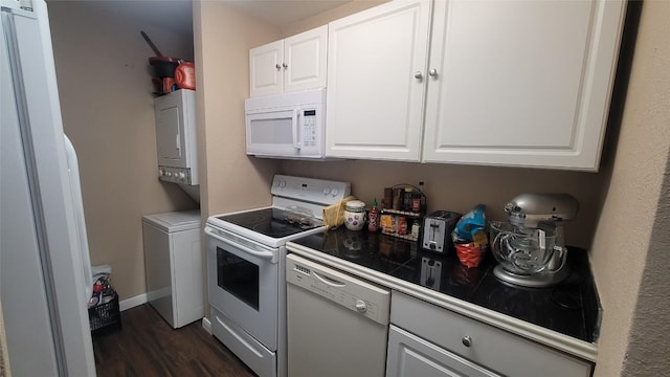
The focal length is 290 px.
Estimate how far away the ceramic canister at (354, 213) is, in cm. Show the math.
Endpoints: (354, 199), (354, 230)
True size ≈ 19.5 cm
Size in pixels = 230 − 199 = 31 px
Distance = focal length × true size ÷ size in pixels = 290 × 19.5 ÷ 31 = 182.4 cm
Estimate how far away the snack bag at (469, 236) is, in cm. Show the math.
Endpoints: (470, 210), (474, 267)
True size ≈ 26.8 cm
Size in pixels = √((474 − 470)² + (267 − 210)²) = 57 px
Distance = focal length × true size ÷ size in pixels = 290 × 26.8 ÷ 57 = 136.4 cm
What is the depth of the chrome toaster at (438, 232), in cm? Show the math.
Endpoints: (444, 210), (432, 252)
True size ≈ 21.4 cm
Size in pixels = √((444 − 432)² + (252 − 210)²) = 44 px
Distance = focal length × true size ÷ size in pixels = 290 × 21.4 ÷ 44 = 141.0 cm
